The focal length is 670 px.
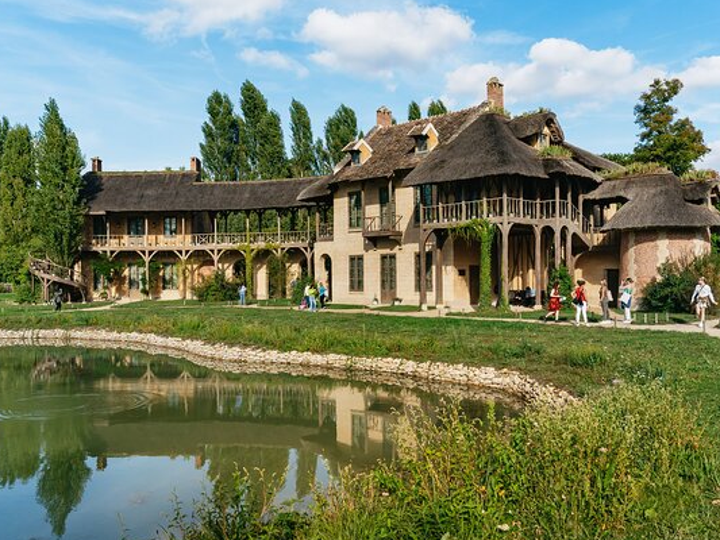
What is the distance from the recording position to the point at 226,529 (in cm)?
657

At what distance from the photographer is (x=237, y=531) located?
6.52m

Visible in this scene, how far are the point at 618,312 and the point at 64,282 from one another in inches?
1252

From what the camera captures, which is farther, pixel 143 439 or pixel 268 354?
pixel 268 354

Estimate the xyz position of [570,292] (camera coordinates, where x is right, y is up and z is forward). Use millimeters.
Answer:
(8796, -933, 28200)

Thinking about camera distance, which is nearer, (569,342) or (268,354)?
(569,342)

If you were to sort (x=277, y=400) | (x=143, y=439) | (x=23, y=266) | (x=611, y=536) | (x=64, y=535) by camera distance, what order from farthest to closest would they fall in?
(x=23, y=266) > (x=277, y=400) > (x=143, y=439) > (x=64, y=535) > (x=611, y=536)

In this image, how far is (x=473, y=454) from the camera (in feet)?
24.8

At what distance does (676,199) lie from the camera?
27.9 m

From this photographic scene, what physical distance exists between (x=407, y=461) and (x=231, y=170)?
4999 centimetres

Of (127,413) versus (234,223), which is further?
(234,223)

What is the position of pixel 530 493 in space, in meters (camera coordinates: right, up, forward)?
(1.73, -2.27, 6.85)

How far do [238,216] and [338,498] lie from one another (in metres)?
46.2

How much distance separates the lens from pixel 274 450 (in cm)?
1240

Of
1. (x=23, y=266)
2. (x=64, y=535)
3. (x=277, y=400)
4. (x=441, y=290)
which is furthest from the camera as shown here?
(x=23, y=266)

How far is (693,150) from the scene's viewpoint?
43352mm

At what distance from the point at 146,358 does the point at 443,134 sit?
17325mm

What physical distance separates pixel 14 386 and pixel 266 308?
15.4m

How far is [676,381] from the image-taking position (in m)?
12.2

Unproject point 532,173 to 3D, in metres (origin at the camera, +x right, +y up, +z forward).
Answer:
(6.88, 3.84, 26.90)

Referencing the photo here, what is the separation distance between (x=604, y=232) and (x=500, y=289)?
6955mm

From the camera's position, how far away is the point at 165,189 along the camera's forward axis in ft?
144

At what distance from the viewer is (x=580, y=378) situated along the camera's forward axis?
14562 mm
